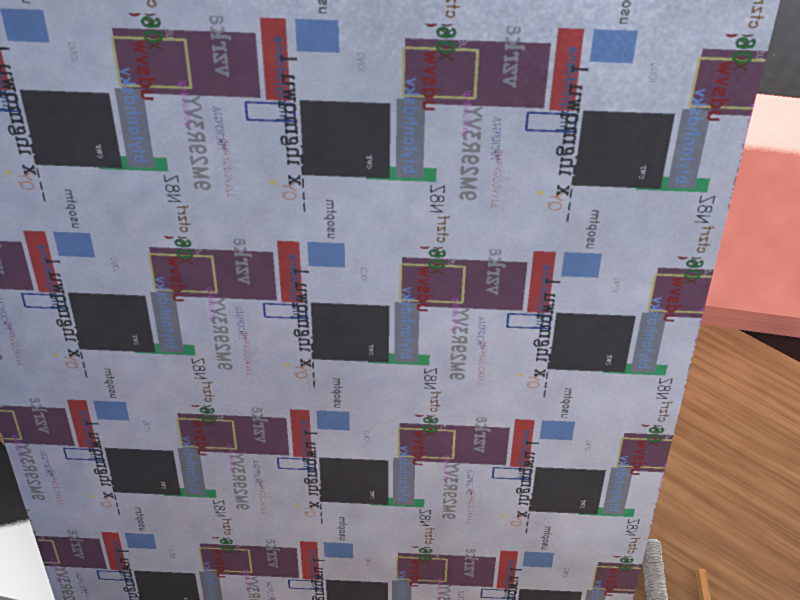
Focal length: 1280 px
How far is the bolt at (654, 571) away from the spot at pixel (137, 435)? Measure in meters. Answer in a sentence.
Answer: That's roughly 0.201 m.
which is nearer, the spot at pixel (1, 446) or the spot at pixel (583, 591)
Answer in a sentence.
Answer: That's the spot at pixel (583, 591).
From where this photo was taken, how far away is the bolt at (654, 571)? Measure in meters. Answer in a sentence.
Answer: The camera is 0.466 m from the bolt at (654, 571).
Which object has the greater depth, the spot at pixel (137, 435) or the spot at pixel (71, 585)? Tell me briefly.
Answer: Looks like the spot at pixel (71, 585).
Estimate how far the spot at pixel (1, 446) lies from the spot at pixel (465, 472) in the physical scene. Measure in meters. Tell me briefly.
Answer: Looks like 0.228 m.
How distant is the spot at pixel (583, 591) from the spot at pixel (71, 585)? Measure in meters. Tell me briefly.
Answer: Best guess: 0.171 m.
